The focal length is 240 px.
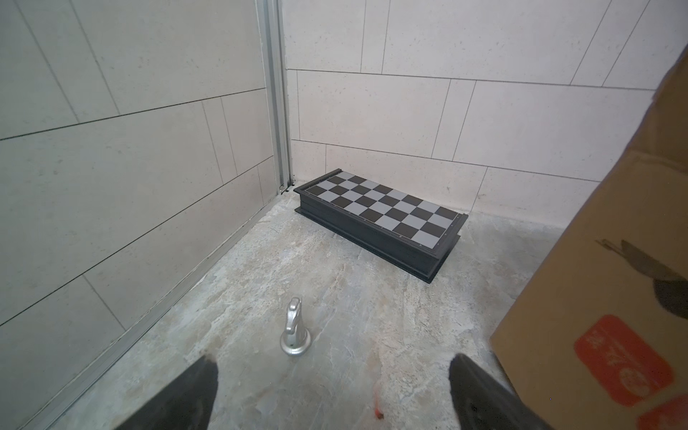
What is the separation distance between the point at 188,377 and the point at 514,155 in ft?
1.694

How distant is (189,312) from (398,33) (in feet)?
1.555

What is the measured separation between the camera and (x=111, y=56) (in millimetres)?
240

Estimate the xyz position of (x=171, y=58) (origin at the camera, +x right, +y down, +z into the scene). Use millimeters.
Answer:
(-198, -197, 295)

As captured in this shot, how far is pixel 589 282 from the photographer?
0.149 metres

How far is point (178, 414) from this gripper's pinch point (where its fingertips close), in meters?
0.050

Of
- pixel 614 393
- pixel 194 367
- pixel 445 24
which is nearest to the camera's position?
pixel 194 367

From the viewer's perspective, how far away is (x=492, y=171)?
43.4cm

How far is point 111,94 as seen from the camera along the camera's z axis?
246mm

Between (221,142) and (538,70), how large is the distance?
1.610 ft

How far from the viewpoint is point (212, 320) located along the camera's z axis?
25.6 centimetres

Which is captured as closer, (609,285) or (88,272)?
(609,285)

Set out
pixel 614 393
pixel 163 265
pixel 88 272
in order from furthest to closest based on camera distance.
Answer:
pixel 163 265 → pixel 88 272 → pixel 614 393

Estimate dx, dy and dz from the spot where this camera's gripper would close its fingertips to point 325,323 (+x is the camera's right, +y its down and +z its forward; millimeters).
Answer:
(-7, 43, 164)

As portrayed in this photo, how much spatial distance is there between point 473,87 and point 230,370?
489 mm

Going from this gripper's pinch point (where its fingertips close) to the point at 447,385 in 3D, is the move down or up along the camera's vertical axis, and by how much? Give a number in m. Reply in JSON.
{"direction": "down", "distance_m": 0.078}

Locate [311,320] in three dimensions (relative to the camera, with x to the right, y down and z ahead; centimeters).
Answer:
(-2.4, 9.2, 26.0)

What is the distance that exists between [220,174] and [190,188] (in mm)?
60

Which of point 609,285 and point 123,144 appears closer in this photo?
point 609,285

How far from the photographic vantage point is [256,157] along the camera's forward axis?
1.559 feet

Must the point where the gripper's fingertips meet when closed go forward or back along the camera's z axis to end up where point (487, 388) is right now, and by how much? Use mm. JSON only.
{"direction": "back", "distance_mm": 23}

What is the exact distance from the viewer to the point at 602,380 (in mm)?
140

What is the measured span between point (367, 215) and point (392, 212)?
41 millimetres

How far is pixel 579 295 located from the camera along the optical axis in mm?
155

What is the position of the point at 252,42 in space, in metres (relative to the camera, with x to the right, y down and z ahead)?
(-0.138, -0.298, 0.409)

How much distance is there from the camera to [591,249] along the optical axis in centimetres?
15.0

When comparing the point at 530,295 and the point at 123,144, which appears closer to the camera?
the point at 530,295
